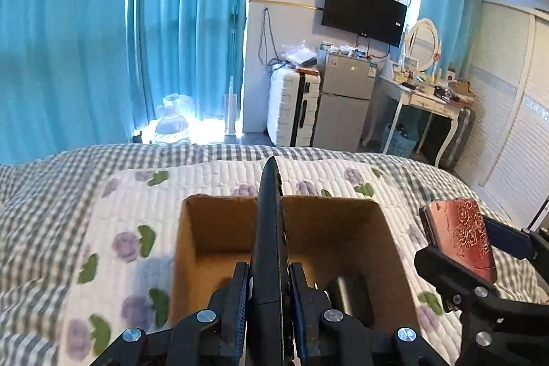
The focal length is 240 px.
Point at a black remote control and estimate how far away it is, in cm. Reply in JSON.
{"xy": [269, 254], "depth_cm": 11.2}
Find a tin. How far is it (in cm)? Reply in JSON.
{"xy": [463, 238], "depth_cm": 10.9}
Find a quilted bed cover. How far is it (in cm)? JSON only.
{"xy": [118, 222], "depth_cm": 30.7}
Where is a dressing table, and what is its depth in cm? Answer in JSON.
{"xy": [423, 99], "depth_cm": 146.9}
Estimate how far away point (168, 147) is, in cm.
46.1
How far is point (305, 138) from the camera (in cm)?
174.9
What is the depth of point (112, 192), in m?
0.338
